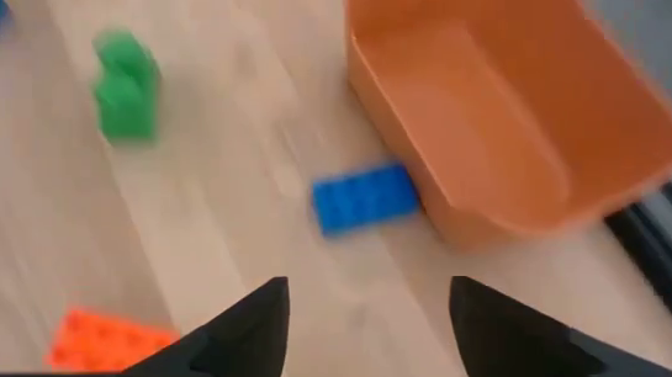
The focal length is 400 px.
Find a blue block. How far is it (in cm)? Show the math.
Location: (359, 198)
Edges: (316, 211), (412, 184)
Span in the image = √((412 - 316)² + (211 - 184)²) = 100 px
Real span ≈ 6.5 cm
Depth = focal length · real span / span in the image = 400 · 6.5 / 100 = 26.0 cm
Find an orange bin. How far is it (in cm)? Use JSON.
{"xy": [532, 131], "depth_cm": 30.3}
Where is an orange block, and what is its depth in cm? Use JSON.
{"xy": [101, 344], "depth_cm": 20.3}
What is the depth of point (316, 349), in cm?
23.4
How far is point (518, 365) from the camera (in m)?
0.074
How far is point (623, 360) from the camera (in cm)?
6.2
